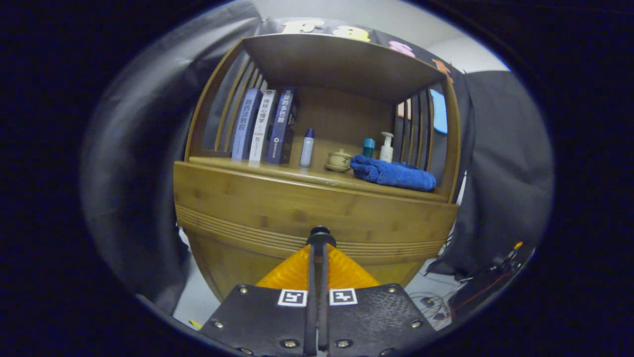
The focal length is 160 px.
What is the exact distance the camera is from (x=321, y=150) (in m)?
0.59

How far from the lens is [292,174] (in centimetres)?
24.9

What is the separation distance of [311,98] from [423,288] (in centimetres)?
138.1

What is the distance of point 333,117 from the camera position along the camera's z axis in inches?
22.52

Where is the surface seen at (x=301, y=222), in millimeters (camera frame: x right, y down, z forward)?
(-29, 66, 239)

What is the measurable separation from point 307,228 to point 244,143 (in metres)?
0.32

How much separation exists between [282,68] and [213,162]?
17.04 inches

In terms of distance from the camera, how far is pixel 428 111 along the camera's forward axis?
1.160ft

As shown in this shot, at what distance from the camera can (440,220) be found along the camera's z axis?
0.25 m

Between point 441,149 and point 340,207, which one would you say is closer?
point 340,207

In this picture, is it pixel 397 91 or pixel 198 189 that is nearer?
pixel 198 189

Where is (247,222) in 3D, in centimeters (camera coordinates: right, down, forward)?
(-11.8, 6.9, 23.8)

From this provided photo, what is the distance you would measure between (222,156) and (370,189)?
14.12 inches

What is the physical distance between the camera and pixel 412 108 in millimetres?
440

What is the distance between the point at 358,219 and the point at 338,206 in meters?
0.04

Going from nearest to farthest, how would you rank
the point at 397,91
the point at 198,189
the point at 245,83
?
1. the point at 198,189
2. the point at 245,83
3. the point at 397,91

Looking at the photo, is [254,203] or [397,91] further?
[397,91]

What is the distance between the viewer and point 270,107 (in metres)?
0.40

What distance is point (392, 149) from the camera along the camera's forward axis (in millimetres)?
518

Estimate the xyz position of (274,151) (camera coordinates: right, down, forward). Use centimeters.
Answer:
(-12.4, -10.2, 41.7)

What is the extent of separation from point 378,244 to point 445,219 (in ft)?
0.53

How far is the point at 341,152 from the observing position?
1.651 ft

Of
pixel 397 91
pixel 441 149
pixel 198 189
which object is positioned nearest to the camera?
pixel 198 189
